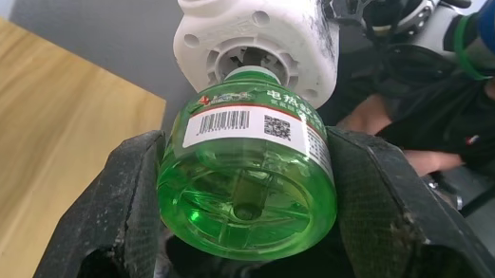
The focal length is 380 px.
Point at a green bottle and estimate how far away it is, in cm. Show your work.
Location: (247, 188)
Opposite edges: (159, 178), (328, 152)
Apparent span = √((328 − 159)² + (178 − 152)²) = 171 px
True span ≈ 3.9 cm
Depth = focal length × true span / apparent span = 380 × 3.9 / 171 = 8.7 cm
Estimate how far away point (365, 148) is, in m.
0.08
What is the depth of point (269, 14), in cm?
11.5
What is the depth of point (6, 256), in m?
0.29
